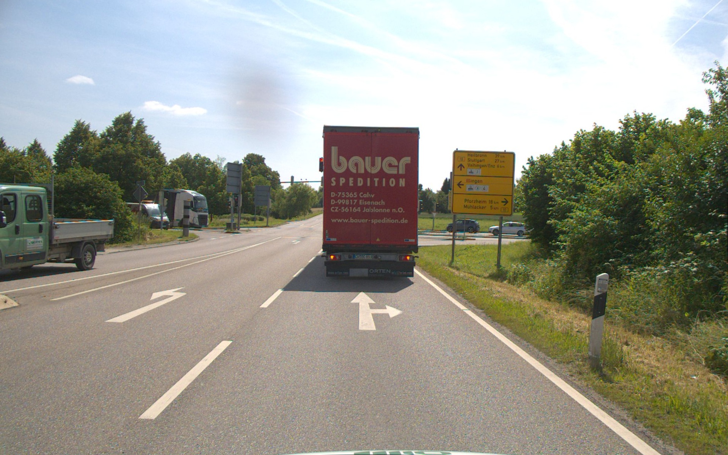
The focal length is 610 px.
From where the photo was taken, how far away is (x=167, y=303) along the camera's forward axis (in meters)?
10.9

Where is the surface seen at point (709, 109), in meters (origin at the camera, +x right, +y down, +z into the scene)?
(8.90, -2.87, 16.02)

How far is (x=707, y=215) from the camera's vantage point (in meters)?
11.7

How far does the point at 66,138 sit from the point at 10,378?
5685 centimetres

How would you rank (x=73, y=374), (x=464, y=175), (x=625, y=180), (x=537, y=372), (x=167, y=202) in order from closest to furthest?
1. (x=73, y=374)
2. (x=537, y=372)
3. (x=625, y=180)
4. (x=464, y=175)
5. (x=167, y=202)

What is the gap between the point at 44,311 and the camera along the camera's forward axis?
9547mm

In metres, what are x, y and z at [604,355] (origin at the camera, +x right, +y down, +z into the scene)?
(2.57, 1.37, 6.69)

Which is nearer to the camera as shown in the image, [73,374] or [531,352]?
[73,374]

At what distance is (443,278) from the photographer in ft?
56.6

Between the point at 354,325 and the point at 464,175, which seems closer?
the point at 354,325

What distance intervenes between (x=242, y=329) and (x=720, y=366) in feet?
22.2

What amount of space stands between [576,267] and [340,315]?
800cm

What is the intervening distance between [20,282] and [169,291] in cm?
399

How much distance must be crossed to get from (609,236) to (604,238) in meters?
0.14

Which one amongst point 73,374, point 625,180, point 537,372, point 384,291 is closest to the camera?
point 73,374

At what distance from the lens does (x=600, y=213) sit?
14546 millimetres

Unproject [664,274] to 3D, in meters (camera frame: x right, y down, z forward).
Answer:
(6.00, 0.98, 12.45)

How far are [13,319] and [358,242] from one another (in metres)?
8.80

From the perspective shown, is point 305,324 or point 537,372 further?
point 305,324

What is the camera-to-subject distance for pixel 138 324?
28.9 feet

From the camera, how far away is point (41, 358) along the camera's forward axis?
6.40 metres

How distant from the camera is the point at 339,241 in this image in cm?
1607

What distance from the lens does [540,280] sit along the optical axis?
1745 cm
